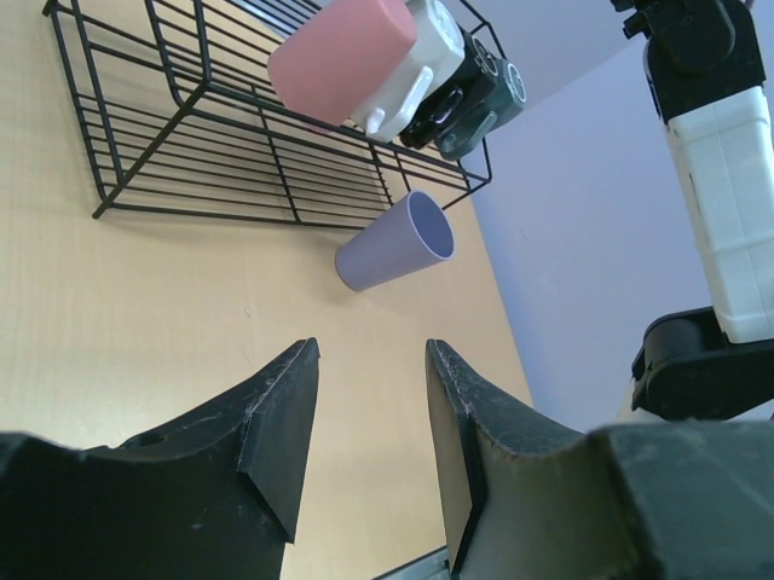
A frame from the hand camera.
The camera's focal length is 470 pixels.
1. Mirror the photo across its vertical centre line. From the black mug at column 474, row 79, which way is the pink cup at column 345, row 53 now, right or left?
right
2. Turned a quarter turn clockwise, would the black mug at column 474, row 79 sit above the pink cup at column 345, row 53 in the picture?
no
